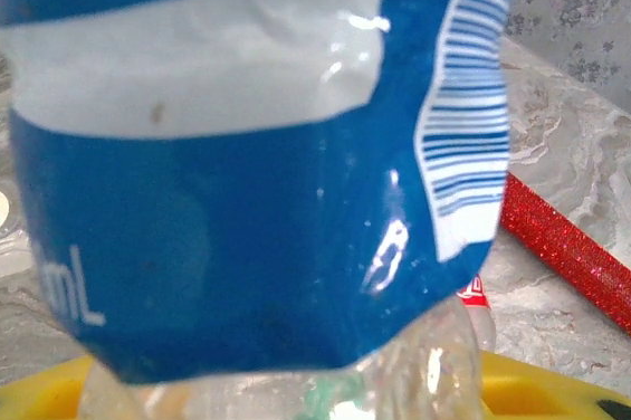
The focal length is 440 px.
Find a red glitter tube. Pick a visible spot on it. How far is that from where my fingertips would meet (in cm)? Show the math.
Where the fingertips would meet: at (293, 358), depth: about 9.3 cm
Red glitter tube: at (605, 282), depth: about 33.8 cm
Forward = object depth - fingertip depth = 33.8 - 9.3 = 24.5 cm
Right of the fingertips: about 24.7 cm
Down from the fingertips: about 3.4 cm
Straight-line distance = sqrt(forward^2 + right^2 + down^2) = sqrt(24.5^2 + 24.7^2 + 3.4^2) = 35.0 cm
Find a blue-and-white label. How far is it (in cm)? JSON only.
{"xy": [260, 142], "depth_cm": 5.2}
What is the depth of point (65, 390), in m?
0.07
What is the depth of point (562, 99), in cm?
49.7
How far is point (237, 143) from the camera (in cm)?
5.2
